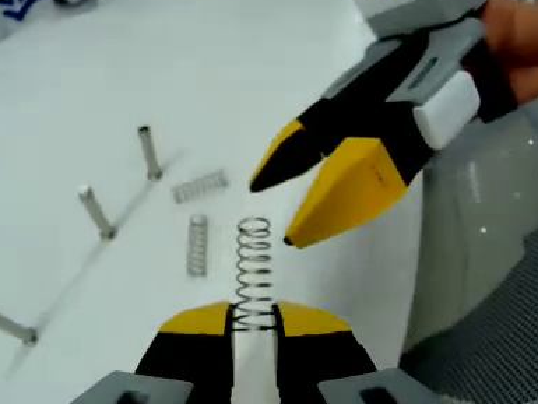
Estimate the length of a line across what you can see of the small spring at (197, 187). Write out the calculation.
Physical size ≈ 5.2 cm
Opposite edges: (173, 196), (226, 177)
Size in pixels = √((226 - 173)² + (196 - 177)²) = 56 px
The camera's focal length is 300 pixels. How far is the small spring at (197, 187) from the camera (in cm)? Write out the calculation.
Depth = focal length · physical size / size in pixels = 300 · 5.2 / 56 = 27.9 cm
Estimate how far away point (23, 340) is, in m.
0.155
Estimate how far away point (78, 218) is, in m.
0.245
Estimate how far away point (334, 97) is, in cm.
15.0
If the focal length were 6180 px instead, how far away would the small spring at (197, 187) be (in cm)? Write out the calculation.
Depth = focal length · physical size / size in pixels = 6180 · 5.2 / 56 = 573.9 cm
